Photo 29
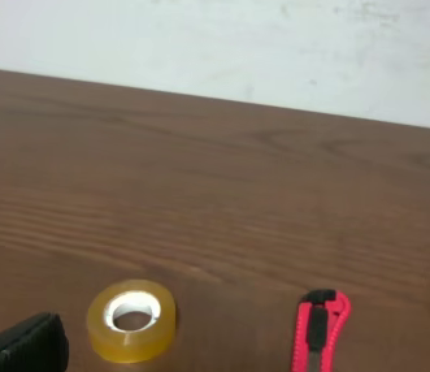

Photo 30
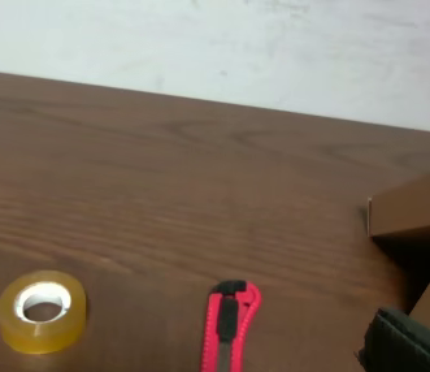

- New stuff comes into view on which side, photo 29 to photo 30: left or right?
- right
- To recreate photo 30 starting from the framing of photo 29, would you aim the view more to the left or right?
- right
